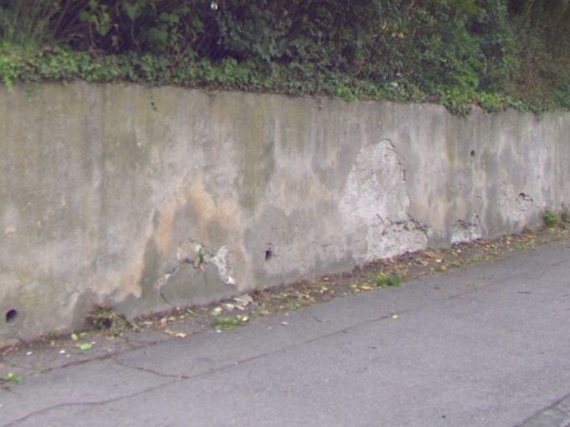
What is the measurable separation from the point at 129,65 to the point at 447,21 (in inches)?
190

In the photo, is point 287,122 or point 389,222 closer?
point 287,122

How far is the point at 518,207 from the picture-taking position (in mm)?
10275

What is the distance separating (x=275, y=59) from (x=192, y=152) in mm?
1209

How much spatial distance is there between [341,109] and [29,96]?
3356mm

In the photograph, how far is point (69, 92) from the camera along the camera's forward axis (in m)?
4.80

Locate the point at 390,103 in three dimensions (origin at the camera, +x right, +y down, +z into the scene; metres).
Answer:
(0.95, -1.00, 7.93)

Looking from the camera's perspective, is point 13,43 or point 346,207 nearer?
point 13,43

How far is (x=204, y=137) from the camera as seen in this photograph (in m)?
5.86

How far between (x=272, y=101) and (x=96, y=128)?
183 cm

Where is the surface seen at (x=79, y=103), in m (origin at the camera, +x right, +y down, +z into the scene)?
(-1.25, -0.64, 4.89)

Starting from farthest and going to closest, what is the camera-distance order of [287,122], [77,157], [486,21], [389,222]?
[486,21] > [389,222] > [287,122] > [77,157]

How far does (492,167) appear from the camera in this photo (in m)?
9.76

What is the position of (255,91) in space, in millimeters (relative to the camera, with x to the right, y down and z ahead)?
(-217, -897, 6303)

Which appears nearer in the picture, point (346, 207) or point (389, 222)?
point (346, 207)

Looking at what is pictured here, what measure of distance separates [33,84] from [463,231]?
5778 millimetres

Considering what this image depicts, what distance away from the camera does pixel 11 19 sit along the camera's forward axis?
471 centimetres

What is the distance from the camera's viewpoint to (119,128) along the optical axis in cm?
517

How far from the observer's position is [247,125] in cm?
625

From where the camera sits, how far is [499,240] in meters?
9.43

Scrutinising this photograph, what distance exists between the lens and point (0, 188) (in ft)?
14.7

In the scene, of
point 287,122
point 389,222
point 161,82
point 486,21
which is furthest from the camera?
point 486,21

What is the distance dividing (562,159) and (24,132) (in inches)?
329
